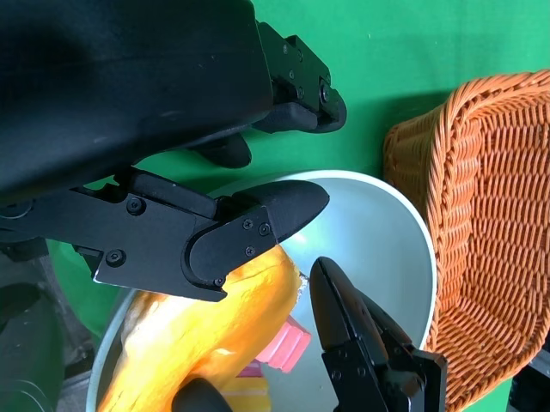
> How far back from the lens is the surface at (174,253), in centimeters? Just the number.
10.9
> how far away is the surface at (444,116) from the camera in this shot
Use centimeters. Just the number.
17.4
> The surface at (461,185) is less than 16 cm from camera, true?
no
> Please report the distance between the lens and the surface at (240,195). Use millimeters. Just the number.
131
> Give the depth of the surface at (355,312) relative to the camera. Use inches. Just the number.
5.8
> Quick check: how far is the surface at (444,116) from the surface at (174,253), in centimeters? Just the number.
14.9
